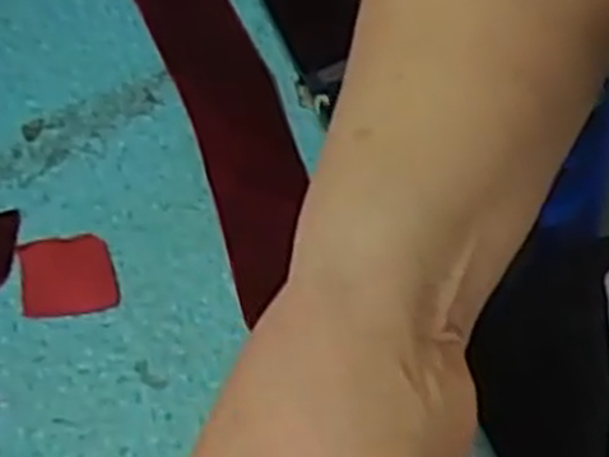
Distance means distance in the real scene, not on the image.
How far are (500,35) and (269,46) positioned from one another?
16.8cm

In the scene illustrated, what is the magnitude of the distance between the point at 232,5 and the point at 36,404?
0.19 metres

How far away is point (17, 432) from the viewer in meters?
0.36

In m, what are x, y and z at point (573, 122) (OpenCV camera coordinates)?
(0.083, -0.033, 0.308)

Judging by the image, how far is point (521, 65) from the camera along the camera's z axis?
0.933 feet

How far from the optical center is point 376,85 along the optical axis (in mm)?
282

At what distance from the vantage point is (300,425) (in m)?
0.23

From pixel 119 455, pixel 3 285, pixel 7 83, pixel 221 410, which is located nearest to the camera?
pixel 221 410

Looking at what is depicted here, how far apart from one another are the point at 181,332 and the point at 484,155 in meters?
0.15

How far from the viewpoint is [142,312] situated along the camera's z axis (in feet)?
1.25

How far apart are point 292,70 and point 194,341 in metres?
0.13

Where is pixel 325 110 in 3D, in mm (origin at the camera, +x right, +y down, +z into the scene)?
(9, -50, 424)

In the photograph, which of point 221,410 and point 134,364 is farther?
point 134,364

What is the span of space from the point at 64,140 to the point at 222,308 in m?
0.11

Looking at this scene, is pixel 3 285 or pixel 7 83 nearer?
pixel 3 285

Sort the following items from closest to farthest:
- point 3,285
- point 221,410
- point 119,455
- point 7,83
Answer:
point 221,410
point 119,455
point 3,285
point 7,83

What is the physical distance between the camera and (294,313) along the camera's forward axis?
24.6cm

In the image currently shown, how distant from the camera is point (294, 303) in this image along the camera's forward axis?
0.25 meters

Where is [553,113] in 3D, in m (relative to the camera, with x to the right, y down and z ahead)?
(0.074, -0.034, 0.297)

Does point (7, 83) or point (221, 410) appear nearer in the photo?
point (221, 410)

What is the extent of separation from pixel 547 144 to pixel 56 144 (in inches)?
8.43

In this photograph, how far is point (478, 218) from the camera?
276 millimetres

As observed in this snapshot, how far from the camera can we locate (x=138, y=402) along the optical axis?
36.3cm
